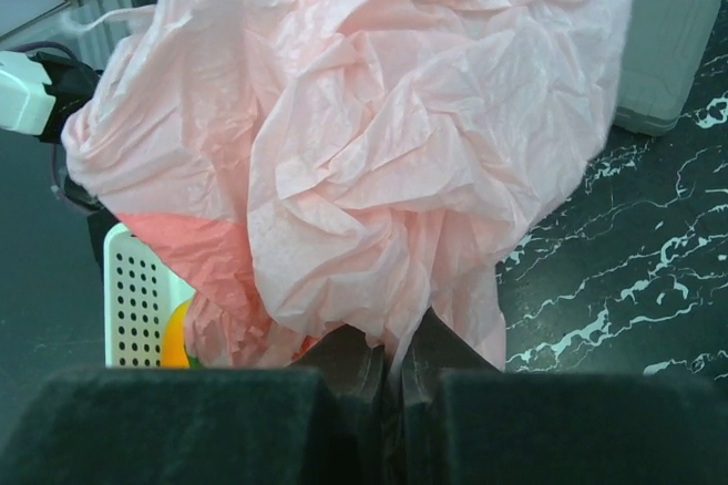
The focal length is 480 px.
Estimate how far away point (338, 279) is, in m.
0.10
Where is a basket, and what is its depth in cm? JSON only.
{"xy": [143, 290], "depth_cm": 49.5}
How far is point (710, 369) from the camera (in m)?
0.41
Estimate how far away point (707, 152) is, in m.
0.47
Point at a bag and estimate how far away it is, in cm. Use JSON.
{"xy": [342, 122], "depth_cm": 9.6}
